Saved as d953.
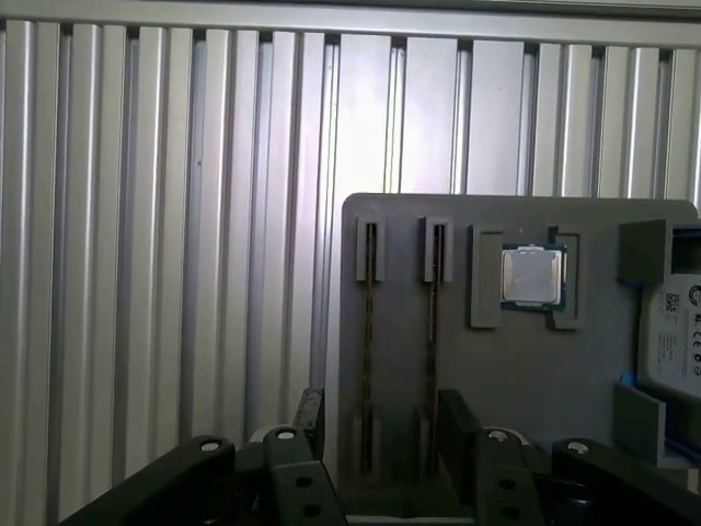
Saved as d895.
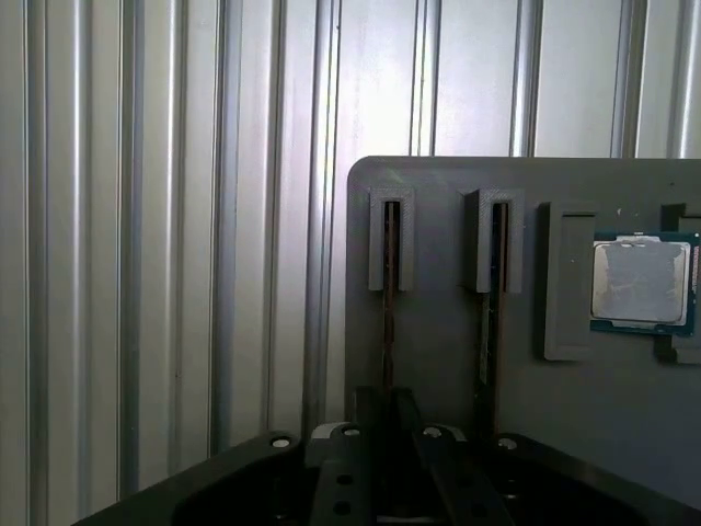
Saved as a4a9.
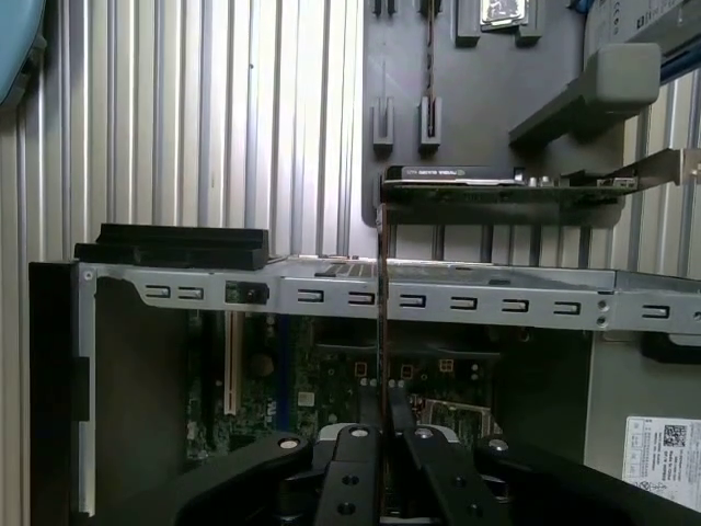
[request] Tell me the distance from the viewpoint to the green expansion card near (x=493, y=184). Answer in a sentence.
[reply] The green expansion card near (x=493, y=184) is at a depth of 0.272 m.
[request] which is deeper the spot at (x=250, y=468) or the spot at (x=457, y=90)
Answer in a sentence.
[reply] Of the spot at (x=250, y=468) and the spot at (x=457, y=90), the more distant from the viewpoint is the spot at (x=457, y=90).
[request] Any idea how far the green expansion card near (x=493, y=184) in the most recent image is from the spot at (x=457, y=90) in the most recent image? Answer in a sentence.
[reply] The estimated distance from the spot at (x=457, y=90) in the most recent image to the green expansion card near (x=493, y=184) in the most recent image is 0.109 m.
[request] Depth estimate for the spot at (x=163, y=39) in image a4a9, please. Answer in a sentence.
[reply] The distance between the camera and the spot at (x=163, y=39) in image a4a9 comes out to 0.349 m.
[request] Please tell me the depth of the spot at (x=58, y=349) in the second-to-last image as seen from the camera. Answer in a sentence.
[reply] The scene depth at the spot at (x=58, y=349) in the second-to-last image is 0.180 m.
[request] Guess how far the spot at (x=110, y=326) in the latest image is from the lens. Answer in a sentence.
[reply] The distance from the camera to the spot at (x=110, y=326) in the latest image is 0.233 m.
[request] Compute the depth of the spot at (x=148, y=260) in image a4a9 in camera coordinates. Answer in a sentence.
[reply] The z-distance from the camera to the spot at (x=148, y=260) in image a4a9 is 0.209 m.
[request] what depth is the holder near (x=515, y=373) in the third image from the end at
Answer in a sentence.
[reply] In camera coordinates, the holder near (x=515, y=373) in the third image from the end has a depth of 0.249 m.
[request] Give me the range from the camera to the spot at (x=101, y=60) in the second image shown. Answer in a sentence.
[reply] The distance between the camera and the spot at (x=101, y=60) in the second image shown comes out to 0.172 m.
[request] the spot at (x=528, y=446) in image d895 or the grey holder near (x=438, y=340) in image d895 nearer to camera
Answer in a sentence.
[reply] When the spot at (x=528, y=446) in image d895 and the grey holder near (x=438, y=340) in image d895 are compared by distance to the camera, the closer is the spot at (x=528, y=446) in image d895.
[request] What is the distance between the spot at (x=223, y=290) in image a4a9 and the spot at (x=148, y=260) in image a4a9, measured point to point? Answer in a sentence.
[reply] The spot at (x=223, y=290) in image a4a9 and the spot at (x=148, y=260) in image a4a9 are 0.048 m apart.
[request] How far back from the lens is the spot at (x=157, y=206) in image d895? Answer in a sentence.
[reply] The distance between the lens and the spot at (x=157, y=206) in image d895 is 0.174 m.
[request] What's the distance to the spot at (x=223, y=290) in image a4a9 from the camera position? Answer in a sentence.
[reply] The range from the camera to the spot at (x=223, y=290) in image a4a9 is 0.191 m.
